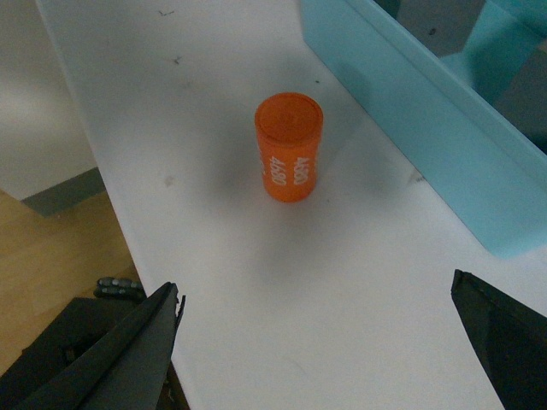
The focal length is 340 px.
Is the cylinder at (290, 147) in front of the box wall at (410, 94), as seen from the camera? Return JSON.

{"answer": true}

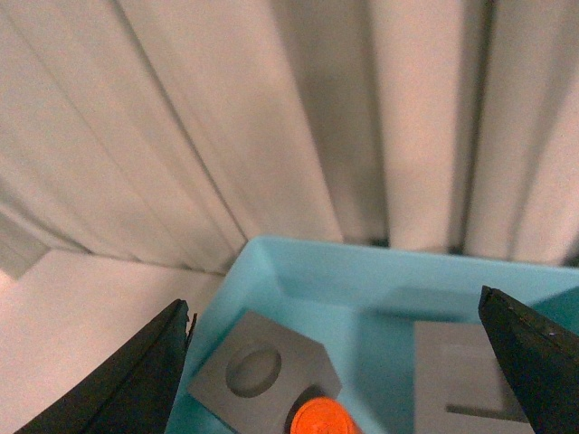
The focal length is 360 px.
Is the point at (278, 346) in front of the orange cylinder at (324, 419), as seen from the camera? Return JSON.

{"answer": false}

